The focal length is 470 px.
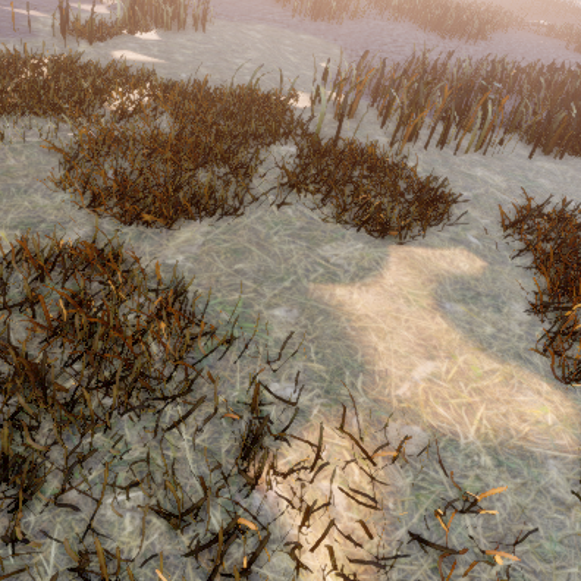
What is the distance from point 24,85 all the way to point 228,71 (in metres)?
5.11

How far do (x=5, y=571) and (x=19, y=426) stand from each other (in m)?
0.88

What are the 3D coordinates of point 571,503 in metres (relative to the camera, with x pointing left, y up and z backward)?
(-2.02, -1.51, -3.78)

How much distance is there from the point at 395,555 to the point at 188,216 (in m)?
3.90

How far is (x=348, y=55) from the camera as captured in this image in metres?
17.0

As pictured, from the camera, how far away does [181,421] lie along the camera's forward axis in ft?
10.9

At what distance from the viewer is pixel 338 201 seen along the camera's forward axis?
6056mm

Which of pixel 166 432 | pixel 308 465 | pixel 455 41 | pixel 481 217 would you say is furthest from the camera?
pixel 455 41

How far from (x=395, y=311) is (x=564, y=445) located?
1.75m

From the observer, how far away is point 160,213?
5.22 m

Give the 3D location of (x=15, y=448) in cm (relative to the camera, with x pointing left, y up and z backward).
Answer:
(184, -104, -316)

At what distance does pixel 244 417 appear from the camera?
369 centimetres

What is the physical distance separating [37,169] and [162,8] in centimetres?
1065

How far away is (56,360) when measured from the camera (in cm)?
371

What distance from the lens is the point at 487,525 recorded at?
350cm

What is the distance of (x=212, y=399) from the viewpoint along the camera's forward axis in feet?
12.3

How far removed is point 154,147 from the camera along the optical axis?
6.54m

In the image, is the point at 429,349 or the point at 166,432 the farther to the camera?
the point at 429,349

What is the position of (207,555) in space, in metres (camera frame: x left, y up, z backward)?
(0.50, -1.54, -2.95)

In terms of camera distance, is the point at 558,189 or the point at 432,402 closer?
the point at 432,402

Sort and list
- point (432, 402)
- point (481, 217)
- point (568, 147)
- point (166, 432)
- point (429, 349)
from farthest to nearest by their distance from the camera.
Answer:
point (568, 147) > point (481, 217) > point (429, 349) > point (432, 402) > point (166, 432)

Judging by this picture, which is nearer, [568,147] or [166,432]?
[166,432]

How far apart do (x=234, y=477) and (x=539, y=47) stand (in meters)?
31.4
